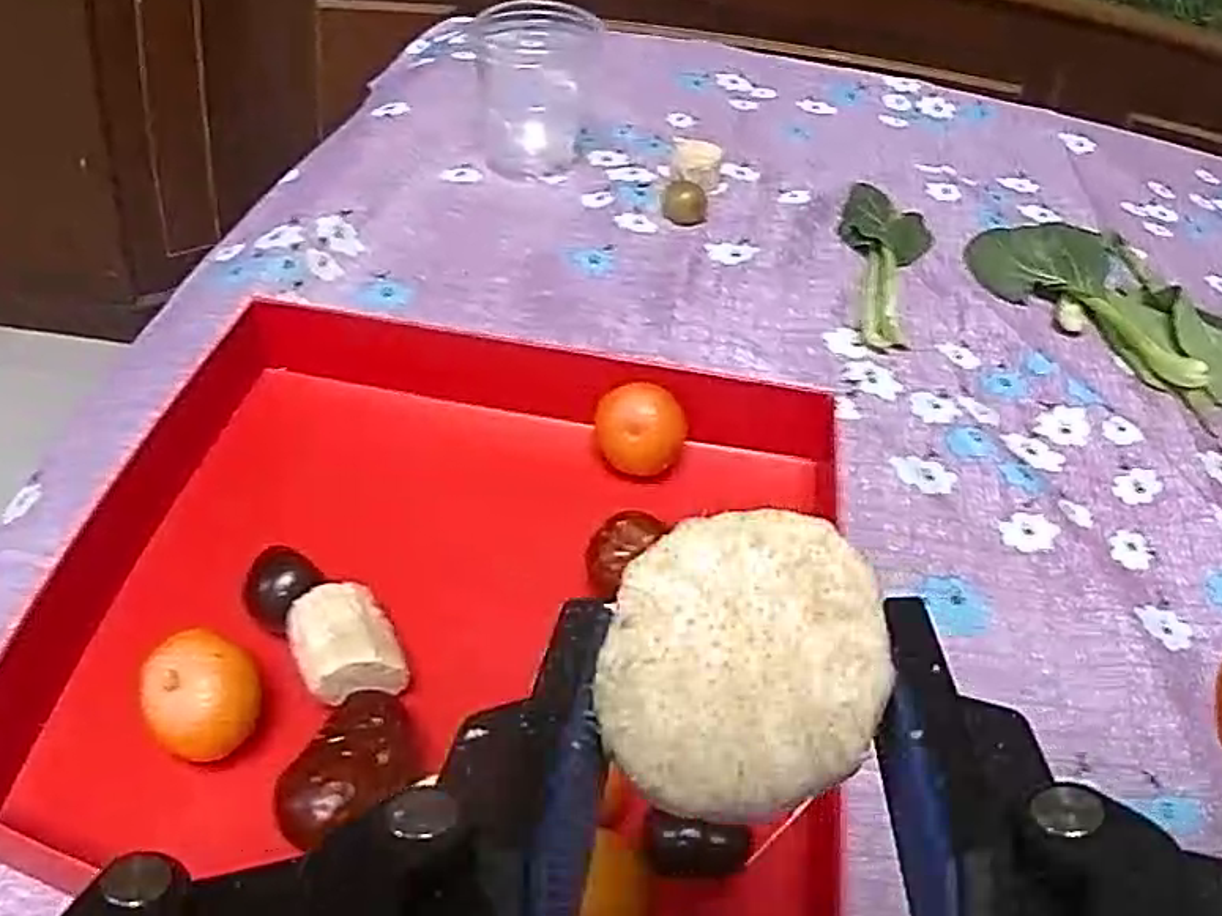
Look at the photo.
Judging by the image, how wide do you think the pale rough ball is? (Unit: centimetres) 3.2
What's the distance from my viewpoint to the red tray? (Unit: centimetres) 35.9
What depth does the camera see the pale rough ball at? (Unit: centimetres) 9.5
